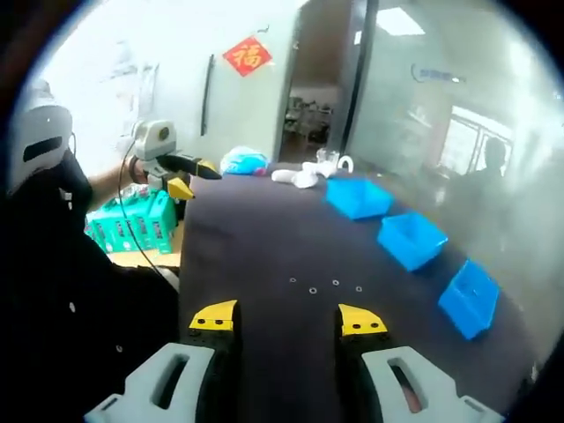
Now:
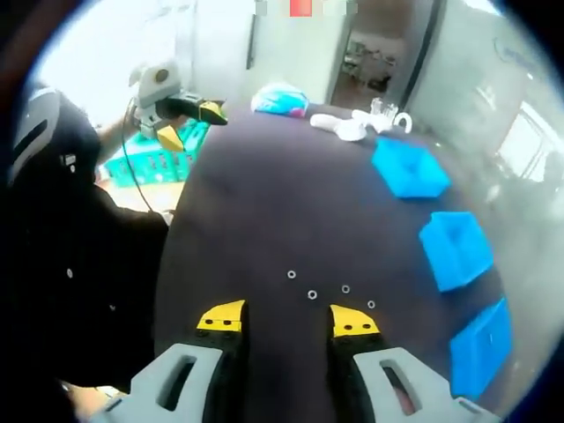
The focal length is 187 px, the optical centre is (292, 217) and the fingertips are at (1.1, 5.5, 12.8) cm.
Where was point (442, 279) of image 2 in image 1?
[408, 263]
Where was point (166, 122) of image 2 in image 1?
[172, 175]
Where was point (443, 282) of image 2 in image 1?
[410, 264]
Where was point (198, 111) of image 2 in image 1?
[196, 167]
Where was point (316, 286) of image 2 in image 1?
[313, 284]
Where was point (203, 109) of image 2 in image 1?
[200, 166]
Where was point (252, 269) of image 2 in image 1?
[260, 282]
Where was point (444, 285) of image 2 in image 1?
[411, 266]
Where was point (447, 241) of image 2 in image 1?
[402, 237]
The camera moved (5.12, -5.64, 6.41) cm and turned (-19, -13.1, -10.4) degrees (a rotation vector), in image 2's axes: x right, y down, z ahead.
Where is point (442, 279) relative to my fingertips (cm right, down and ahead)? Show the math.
Same point in image 1: (408, 263)
Lens distortion: too large to triangulate
Depth ≈ 19.8 cm
Right of the camera ≈ 22.2 cm
Down from the camera ≈ 9.2 cm
From the fingertips = (right, down, depth) - fingertips = (22.2, 9.2, 19.8) - (1.1, 5.5, 12.8) = (21.1, 3.7, 7.0) cm
Is that point where the fingertips would close? no
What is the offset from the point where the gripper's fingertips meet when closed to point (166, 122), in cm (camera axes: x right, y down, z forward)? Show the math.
Same point in image 1: (172, 175)
Lens distortion: too large to triangulate
Depth ≈ 17.9 cm
Right of the camera ≈ -16.4 cm
Down from the camera ≈ -12.3 cm
From the fingertips = (right, down, depth) - fingertips = (-16.4, -12.3, 17.9) - (1.1, 5.5, 12.8) = (-17.5, -17.8, 5.1) cm
Is that point where the fingertips would close? no
